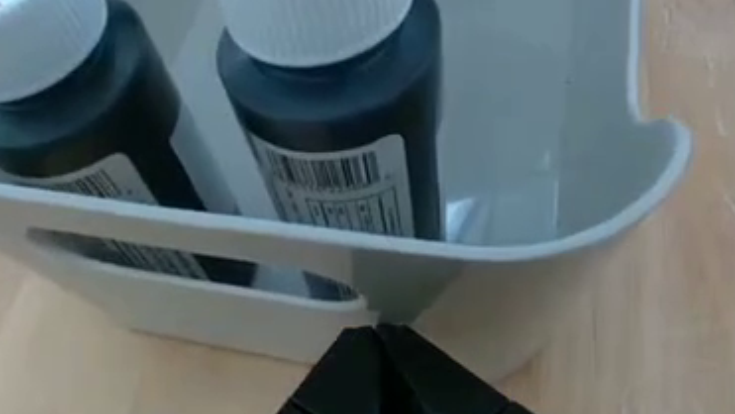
How far away from the viewer does the spot at pixel <169, 151> sit? I'd say 0.112 m.
Given the spot at pixel <90, 331> and the spot at pixel <486, 72>, return the one closer to the camera. The closer one is the spot at pixel <90, 331>.
In this picture, how far from the camera is the spot at pixel <167, 34>? Approximately 0.208 m.
how much further back is the spot at pixel <113, 286> compared to the spot at pixel <284, 119> Roughly 0.031 m farther from the camera.
What distance is there between the spot at pixel <169, 151> and the spot at pixel <90, 331>? Roughly 0.077 m in a straight line.
Estimate the camera's range to the spot at pixel <147, 113>. 0.105 m from the camera.
